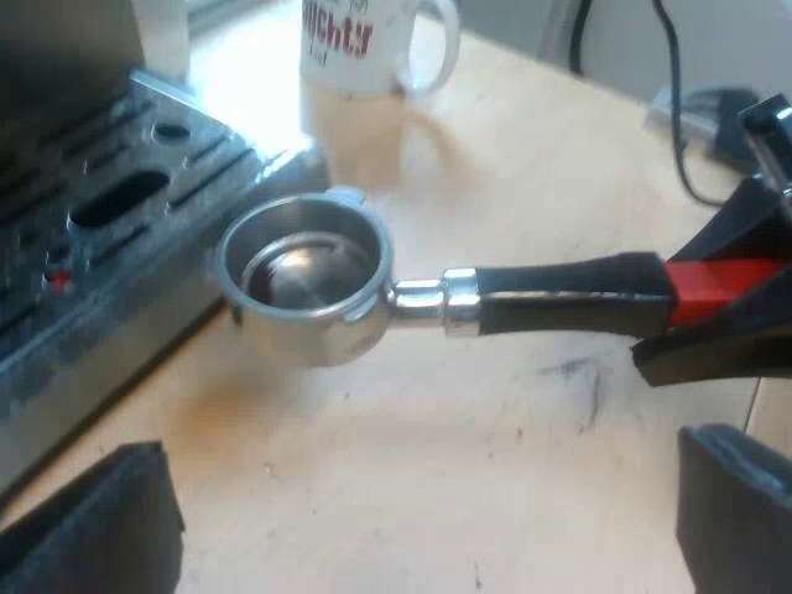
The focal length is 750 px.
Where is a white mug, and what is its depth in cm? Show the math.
Position in the image: (355, 40)
Endpoints: (301, 47), (458, 47)
Size in the image = 458 - 301 = 157 px
Real size ≈ 11.6 cm
Distance from the camera = focal length × real size / size in the image = 750 × 11.6 / 157 = 55.4 cm
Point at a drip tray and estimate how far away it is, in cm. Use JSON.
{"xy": [121, 186], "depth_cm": 35.7}
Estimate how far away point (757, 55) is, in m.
1.123
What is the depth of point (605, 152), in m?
0.554
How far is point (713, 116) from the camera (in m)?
0.580
